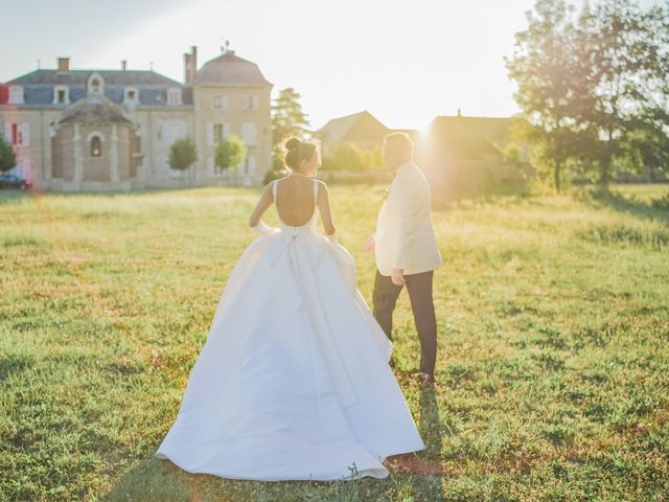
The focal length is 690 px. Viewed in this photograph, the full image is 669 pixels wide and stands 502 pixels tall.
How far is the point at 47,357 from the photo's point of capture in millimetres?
6895

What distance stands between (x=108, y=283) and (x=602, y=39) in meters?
34.6

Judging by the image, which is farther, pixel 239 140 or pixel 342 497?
pixel 239 140

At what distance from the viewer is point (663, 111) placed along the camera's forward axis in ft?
123

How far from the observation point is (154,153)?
5922 cm

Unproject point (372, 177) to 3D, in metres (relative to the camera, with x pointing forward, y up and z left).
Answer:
(65.25, 7.00, -3.62)

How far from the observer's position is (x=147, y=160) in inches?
2329

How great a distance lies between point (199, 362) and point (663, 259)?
39.1 ft

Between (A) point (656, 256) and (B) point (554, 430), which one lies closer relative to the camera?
(B) point (554, 430)

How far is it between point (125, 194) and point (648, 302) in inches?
1445

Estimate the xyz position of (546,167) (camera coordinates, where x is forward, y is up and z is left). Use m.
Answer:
(42.06, 5.09, -12.96)

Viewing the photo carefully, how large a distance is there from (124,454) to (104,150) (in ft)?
164

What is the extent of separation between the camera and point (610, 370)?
6750 mm

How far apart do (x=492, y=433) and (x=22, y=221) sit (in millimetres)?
19162

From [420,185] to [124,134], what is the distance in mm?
49320

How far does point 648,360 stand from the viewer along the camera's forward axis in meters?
7.12

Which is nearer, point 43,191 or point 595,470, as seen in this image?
point 595,470

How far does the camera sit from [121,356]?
7.04 meters

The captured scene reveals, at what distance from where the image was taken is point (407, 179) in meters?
6.00

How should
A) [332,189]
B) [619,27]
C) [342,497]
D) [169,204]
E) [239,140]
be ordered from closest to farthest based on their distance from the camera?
1. [342,497]
2. [169,204]
3. [619,27]
4. [332,189]
5. [239,140]

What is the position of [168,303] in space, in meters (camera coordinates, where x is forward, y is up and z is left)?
(9.77, -0.75, 2.36)

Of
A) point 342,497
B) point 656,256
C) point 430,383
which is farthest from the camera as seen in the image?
point 656,256

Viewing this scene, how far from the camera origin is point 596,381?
255 inches
